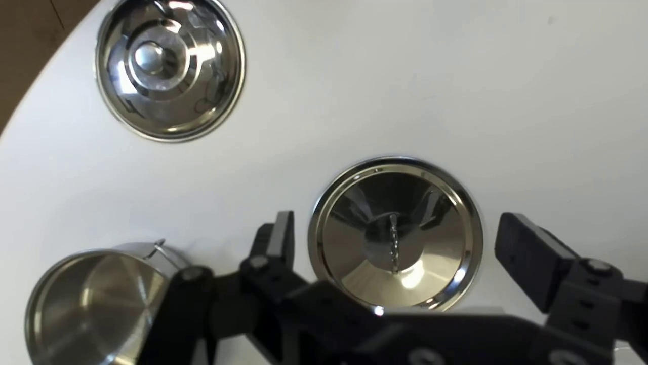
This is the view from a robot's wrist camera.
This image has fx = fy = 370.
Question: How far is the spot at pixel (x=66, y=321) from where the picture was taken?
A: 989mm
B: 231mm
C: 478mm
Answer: B

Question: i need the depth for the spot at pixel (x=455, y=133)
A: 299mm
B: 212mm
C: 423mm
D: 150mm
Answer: B

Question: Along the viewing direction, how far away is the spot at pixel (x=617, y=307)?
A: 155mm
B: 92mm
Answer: B

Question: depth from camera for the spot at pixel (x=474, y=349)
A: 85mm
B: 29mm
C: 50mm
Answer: A

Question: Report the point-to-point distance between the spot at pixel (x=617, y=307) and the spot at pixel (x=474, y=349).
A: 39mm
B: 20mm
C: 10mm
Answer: A

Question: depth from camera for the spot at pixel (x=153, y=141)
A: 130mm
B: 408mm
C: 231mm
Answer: C

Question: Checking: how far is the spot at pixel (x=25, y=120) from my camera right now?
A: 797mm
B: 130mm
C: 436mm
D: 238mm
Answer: D

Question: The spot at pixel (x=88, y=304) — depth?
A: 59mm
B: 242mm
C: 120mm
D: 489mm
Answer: B

